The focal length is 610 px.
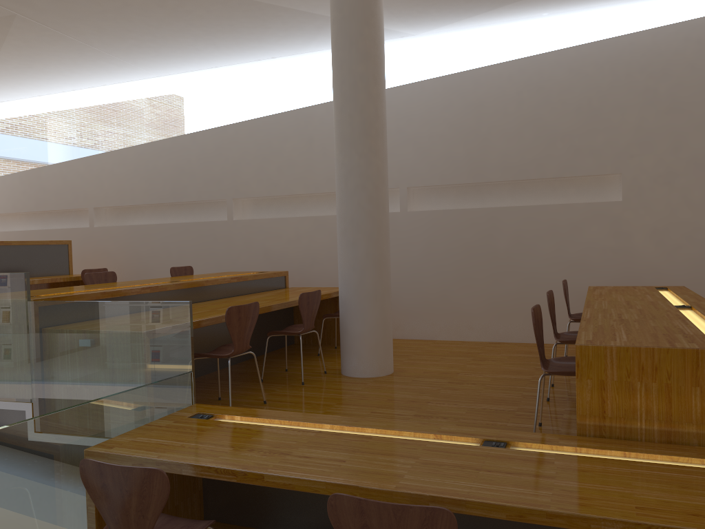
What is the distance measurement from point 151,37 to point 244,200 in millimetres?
2108

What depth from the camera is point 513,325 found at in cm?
620

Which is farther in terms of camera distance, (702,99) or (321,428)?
(702,99)

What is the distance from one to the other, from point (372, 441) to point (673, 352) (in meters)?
1.25

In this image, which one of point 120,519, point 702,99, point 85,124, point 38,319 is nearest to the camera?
point 120,519

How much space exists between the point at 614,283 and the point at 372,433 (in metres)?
3.99

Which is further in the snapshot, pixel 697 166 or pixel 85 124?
pixel 85 124

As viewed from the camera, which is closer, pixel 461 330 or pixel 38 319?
pixel 38 319

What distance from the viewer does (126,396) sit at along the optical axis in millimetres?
2836

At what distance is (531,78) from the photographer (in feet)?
19.8

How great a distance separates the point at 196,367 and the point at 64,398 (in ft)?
4.96

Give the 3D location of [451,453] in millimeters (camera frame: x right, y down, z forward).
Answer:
(382, 730, 2358)

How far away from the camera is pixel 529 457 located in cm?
230

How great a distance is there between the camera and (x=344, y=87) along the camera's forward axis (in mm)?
4748

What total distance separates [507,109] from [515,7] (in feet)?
3.10

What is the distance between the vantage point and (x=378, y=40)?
15.6 feet

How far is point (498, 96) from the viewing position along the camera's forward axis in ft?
20.2

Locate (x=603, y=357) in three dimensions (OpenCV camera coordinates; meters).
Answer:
(1.02, 0.38, 2.49)

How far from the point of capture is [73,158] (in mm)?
8470

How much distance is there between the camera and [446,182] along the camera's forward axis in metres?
6.40

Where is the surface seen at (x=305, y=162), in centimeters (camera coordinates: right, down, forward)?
(-54, -116, 700)

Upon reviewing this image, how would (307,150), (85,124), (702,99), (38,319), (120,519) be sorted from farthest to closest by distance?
(85,124) > (307,150) > (702,99) > (38,319) > (120,519)

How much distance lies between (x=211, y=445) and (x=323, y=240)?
14.9 ft
